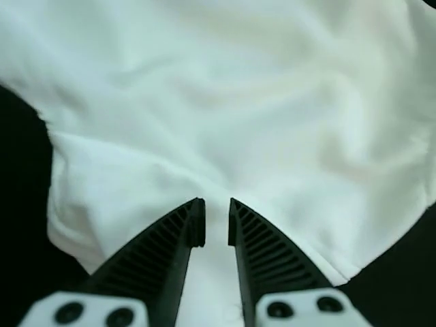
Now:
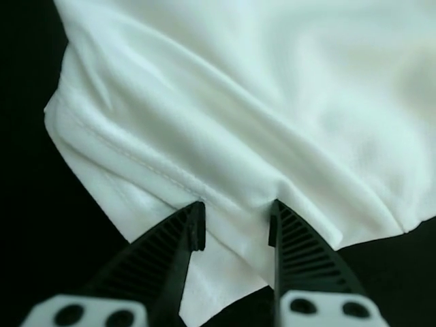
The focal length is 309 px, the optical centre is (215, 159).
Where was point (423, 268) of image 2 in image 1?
[386, 299]
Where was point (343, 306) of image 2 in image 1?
on the gripper
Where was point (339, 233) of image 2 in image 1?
hidden
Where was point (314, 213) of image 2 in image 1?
hidden
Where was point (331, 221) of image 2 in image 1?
hidden
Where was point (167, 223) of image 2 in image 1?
on the gripper
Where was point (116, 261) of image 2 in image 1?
on the gripper
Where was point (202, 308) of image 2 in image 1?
out of view
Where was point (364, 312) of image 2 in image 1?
on the gripper
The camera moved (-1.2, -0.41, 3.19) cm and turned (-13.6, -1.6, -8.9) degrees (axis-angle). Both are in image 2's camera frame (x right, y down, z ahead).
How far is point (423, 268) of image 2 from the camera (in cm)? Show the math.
Same point in image 1: (386, 299)
Lens distortion: small
Without the rotation = (386, 299) rotated by (13.6, 1.6, 8.9) degrees = (366, 242)
Shift in x = 366 - 423 = -57 px
Pixels from centre = 366 - 215 = 151 px
Depth = (focal length × move right - pixels from centre × move ahead) / shift = (309 × (-1.2) - 151 × 3.19) / (-57) = (-370.8 - 481.69) / (-57) = -852.49 / (-57) = 15.0 cm
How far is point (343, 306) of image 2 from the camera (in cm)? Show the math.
Same point in image 1: it moves with the camera, so can't triangulate
Depth ≈ 8.1 cm
